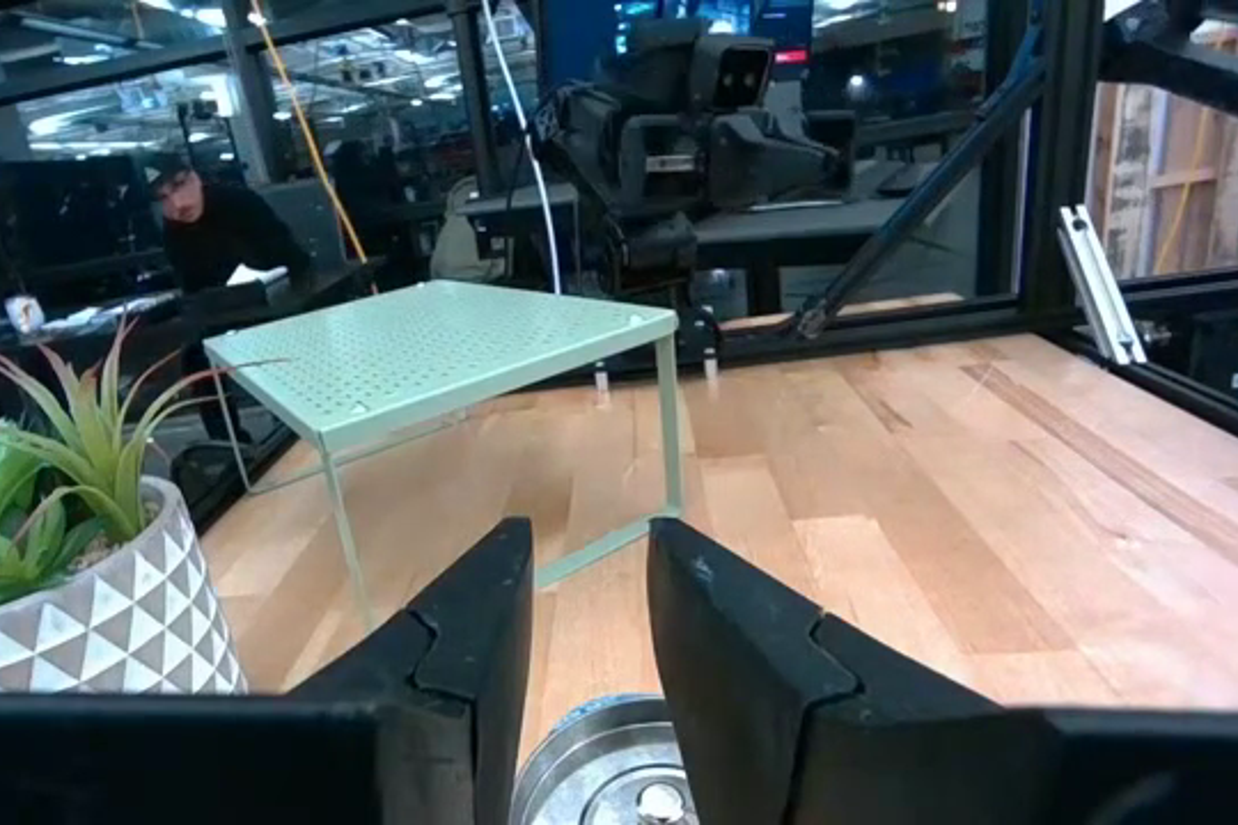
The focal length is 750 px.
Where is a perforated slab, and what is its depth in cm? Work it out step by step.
Pixel: (406, 354)
Edges: (257, 397), (628, 304)
Apparent size = √((628 − 257)² + (397 − 304)²) = 382 px
Actual size ≈ 22.8 cm
Distance from the camera = focal length × actual size / apparent size = 750 × 22.8 / 382 = 44.8 cm
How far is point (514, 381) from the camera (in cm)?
38.1
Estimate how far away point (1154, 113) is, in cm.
258.0
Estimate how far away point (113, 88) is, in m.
2.897
